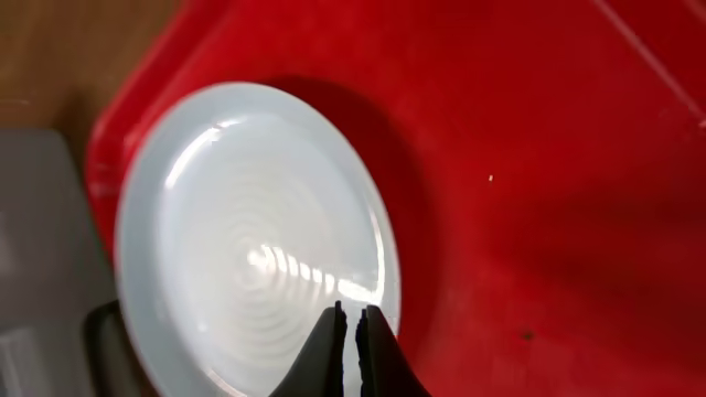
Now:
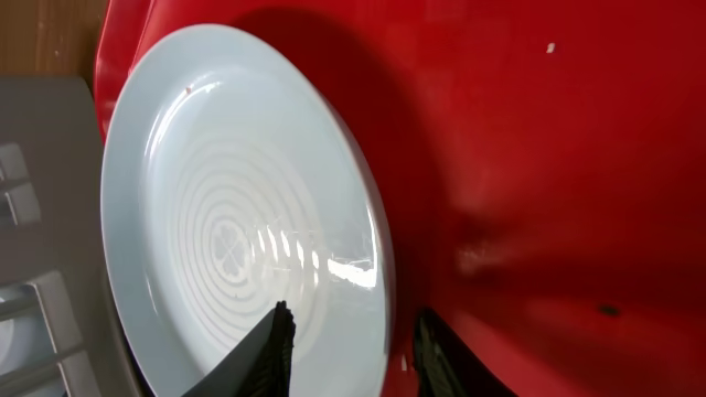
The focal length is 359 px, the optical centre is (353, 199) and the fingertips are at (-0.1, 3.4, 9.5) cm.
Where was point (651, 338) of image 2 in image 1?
[553, 354]
